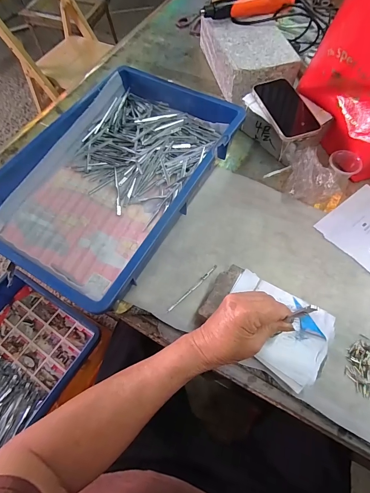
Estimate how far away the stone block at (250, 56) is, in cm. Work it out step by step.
Opposite edges: (206, 60), (301, 60)
Real span: about 21.6 cm
Span in pixels = 301 - 206 = 95 px
Focal length: about 270 px
Depth = focal length * real span / span in pixels = 270 * 21.6 / 95 = 61.4 cm
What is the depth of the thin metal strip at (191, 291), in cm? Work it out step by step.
Opposite edges: (168, 312), (216, 266)
Real span: about 10.2 cm
Span in pixels = sqrt((216 - 168)^2 + (312 - 266)^2) = 66 px
Depth = focal length * real span / span in pixels = 270 * 10.2 / 66 = 41.7 cm
